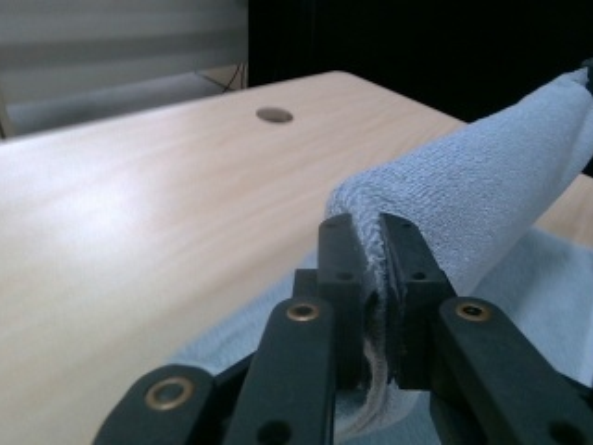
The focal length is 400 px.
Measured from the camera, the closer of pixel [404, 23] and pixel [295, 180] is pixel [295, 180].
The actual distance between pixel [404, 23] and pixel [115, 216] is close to 1138 mm.
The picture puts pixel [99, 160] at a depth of 403 mm.
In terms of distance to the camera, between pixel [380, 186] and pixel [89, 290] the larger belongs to pixel [89, 290].
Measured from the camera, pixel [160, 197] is 370 mm away.
